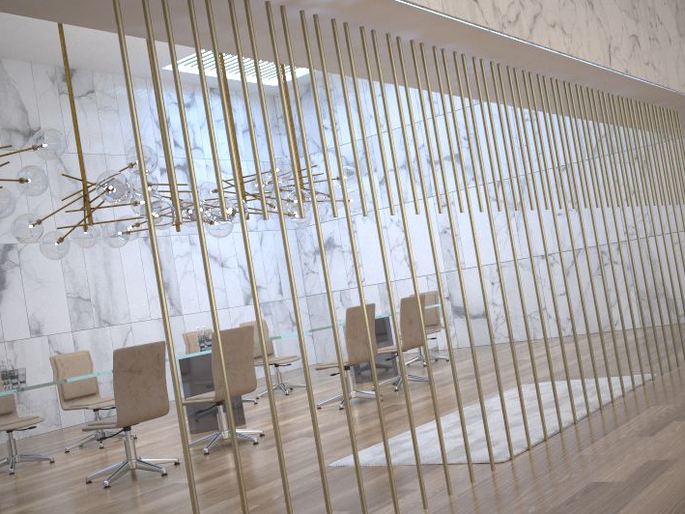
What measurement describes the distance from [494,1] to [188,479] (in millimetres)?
3400

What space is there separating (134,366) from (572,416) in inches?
126

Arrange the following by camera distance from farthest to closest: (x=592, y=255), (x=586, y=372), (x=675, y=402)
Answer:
(x=592, y=255) → (x=586, y=372) → (x=675, y=402)

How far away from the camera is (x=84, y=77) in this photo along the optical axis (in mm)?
12593

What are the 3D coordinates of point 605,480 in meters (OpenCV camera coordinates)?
(1.28, 1.09, 4.15)

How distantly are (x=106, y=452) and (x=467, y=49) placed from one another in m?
5.26

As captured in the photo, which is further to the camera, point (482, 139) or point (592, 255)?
point (482, 139)

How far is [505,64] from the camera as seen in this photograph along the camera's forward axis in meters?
5.91

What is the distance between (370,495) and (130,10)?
9.08ft

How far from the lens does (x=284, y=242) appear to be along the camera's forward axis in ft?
12.1

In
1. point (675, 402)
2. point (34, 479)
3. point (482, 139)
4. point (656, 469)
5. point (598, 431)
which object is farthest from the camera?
point (482, 139)

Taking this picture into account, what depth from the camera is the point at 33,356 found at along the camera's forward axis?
11.2 meters

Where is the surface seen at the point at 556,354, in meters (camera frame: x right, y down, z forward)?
(2.62, 1.19, 10.41)

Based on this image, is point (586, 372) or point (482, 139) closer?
point (586, 372)

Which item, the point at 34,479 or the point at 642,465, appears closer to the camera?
the point at 642,465

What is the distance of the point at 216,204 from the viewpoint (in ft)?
29.5

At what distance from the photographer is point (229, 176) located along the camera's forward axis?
14639 mm

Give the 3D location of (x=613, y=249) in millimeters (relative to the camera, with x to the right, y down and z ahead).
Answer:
(3886, -103, 12192)

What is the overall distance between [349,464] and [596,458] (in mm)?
1679

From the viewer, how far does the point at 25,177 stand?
7.67m

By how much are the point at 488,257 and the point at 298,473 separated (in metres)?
8.33

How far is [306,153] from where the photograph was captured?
3.89 meters

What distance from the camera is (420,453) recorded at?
18.1 ft
